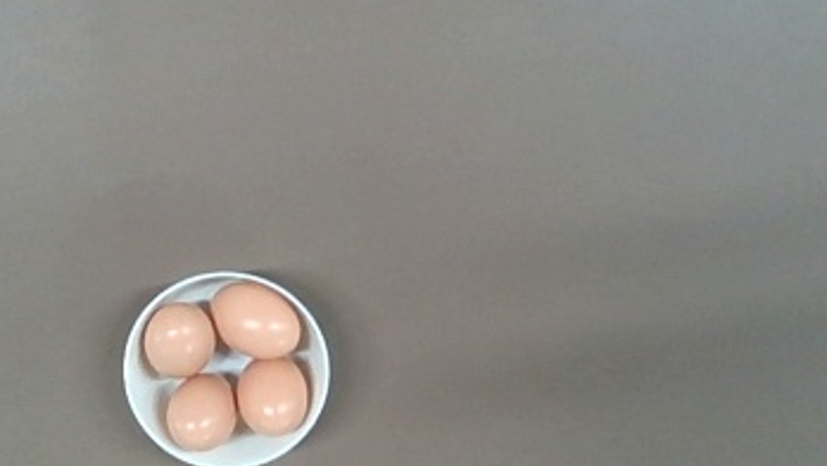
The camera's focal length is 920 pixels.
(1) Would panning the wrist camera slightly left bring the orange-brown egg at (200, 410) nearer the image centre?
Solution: yes
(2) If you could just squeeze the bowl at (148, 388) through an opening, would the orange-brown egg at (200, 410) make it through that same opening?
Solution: yes
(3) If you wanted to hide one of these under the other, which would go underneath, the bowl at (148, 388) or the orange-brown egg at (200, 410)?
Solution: the orange-brown egg
